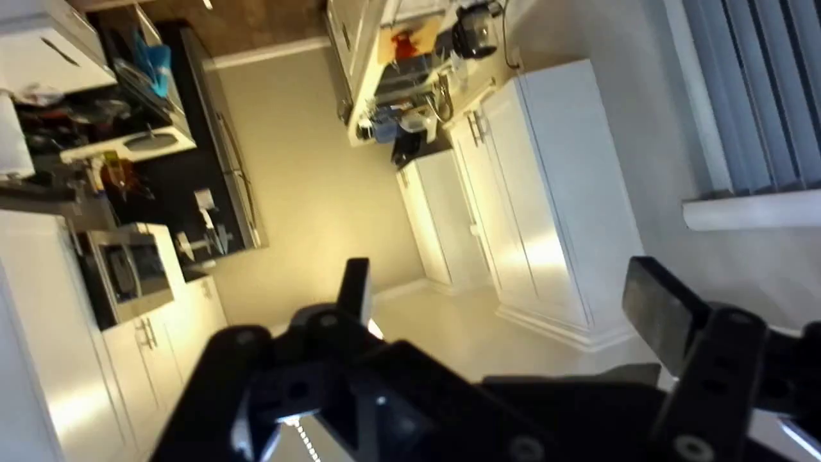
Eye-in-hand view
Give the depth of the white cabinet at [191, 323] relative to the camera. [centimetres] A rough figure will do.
316 centimetres, roughly.
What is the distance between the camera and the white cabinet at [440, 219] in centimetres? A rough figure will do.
Approximately 383 centimetres.
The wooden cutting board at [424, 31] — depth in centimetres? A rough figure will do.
235 centimetres or so.
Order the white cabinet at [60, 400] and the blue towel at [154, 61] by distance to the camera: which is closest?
The closer one is the white cabinet.
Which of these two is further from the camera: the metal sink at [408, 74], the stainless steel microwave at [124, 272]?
The metal sink, it's more distant.
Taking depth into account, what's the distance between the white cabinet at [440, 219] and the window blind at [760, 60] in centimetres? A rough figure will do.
Estimated: 269 centimetres.
